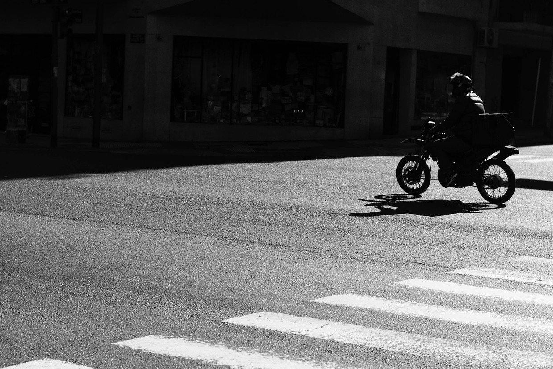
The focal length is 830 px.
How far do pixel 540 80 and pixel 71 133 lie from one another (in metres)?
22.1

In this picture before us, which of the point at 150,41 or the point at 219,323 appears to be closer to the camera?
the point at 219,323

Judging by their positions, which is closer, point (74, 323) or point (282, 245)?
point (74, 323)

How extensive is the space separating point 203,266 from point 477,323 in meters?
2.84

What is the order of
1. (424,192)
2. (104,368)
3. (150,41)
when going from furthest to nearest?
1. (150,41)
2. (424,192)
3. (104,368)

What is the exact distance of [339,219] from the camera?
11.0 m

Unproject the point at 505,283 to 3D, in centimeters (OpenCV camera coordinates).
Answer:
(198, 85, 714)

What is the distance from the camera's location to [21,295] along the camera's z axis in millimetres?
6337

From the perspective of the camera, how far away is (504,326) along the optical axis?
18.5 feet

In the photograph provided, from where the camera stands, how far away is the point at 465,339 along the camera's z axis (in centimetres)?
526

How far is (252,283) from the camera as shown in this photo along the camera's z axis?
6.92 m

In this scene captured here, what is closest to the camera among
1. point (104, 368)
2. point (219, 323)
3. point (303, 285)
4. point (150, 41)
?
point (104, 368)

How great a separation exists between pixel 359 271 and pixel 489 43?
25.5m

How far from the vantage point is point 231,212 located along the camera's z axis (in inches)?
445

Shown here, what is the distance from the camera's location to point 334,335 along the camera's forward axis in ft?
17.3

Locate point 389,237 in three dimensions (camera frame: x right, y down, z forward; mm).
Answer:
(1316, 615, 9645)

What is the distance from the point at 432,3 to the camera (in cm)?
2933

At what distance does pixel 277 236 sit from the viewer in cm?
952

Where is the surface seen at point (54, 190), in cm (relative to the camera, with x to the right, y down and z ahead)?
(-350, 9, 1304)

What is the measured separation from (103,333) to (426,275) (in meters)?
3.28

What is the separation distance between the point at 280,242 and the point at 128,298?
303 centimetres

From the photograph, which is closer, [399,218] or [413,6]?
[399,218]

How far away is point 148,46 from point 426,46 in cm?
998
